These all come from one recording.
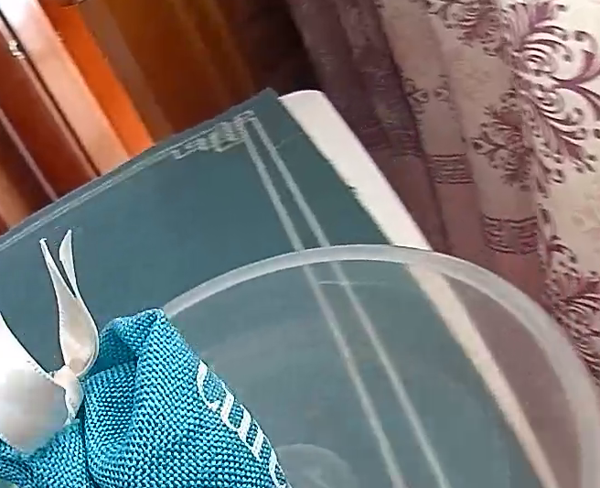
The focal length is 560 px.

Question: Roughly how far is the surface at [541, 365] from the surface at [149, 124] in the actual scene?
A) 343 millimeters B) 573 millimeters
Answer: B)

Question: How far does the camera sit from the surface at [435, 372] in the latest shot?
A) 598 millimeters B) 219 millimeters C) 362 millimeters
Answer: B)

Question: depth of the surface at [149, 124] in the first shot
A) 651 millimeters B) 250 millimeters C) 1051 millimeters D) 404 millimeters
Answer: A)

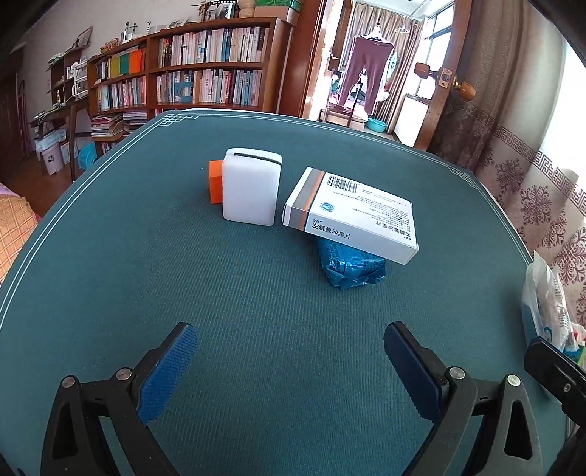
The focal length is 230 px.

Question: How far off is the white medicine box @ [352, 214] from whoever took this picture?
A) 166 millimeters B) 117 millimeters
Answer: A)

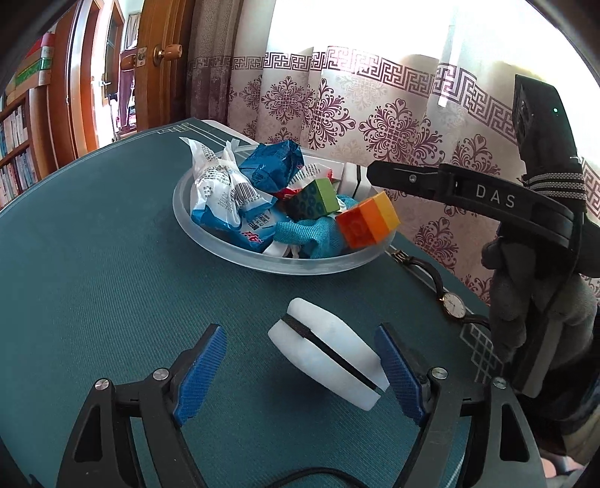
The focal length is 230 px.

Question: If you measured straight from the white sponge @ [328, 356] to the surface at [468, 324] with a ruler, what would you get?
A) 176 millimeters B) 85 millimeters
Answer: A)

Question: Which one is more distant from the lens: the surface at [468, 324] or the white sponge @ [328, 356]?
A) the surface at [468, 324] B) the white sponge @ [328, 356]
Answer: A)

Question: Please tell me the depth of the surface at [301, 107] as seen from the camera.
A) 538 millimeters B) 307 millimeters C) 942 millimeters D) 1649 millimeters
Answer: A)

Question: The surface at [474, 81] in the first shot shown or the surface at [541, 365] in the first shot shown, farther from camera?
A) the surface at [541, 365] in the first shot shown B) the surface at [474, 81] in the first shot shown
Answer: B)

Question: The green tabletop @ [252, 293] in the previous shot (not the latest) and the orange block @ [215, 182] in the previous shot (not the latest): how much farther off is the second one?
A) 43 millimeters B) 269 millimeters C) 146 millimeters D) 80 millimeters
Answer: A)

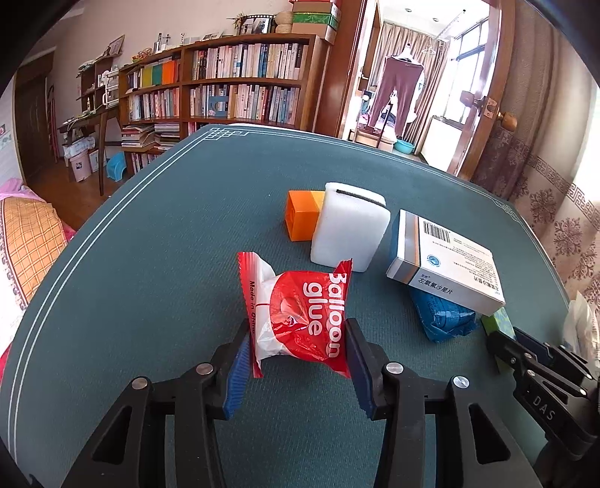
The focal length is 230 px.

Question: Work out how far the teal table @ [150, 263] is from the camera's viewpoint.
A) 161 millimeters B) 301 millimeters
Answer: A)

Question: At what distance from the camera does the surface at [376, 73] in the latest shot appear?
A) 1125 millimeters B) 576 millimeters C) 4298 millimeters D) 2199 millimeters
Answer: D)

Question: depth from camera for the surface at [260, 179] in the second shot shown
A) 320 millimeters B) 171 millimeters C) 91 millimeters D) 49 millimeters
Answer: B)

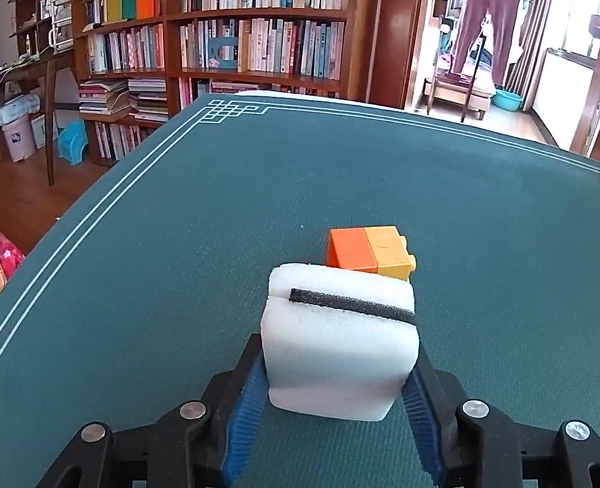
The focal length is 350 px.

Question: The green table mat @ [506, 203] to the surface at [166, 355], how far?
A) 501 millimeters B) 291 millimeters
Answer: B)

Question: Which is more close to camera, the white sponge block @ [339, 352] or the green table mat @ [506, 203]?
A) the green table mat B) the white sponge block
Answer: B)

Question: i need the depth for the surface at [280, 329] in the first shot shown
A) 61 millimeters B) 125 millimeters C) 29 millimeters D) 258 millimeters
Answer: D)

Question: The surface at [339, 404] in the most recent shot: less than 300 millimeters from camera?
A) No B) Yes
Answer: B)

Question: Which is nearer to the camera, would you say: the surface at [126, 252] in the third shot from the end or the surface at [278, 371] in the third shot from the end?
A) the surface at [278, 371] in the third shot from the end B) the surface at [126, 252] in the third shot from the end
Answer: A)

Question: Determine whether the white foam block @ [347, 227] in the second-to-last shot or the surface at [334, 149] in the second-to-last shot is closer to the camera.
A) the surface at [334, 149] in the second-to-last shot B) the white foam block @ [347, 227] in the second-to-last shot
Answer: B)

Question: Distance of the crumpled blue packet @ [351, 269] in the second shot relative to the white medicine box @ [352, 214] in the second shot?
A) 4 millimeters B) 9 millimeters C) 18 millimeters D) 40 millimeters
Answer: D)

